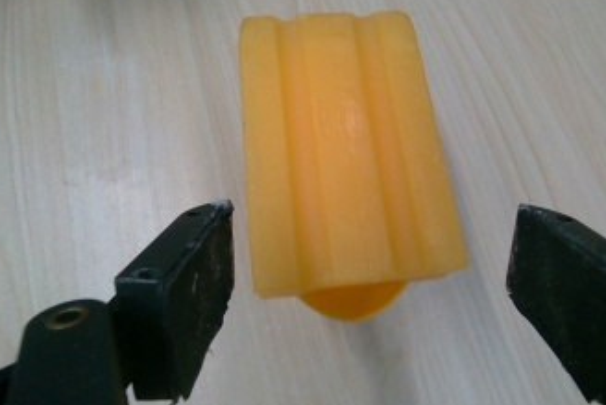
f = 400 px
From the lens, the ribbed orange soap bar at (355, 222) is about 13 cm away.
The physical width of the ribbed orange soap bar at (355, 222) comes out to 7 cm.
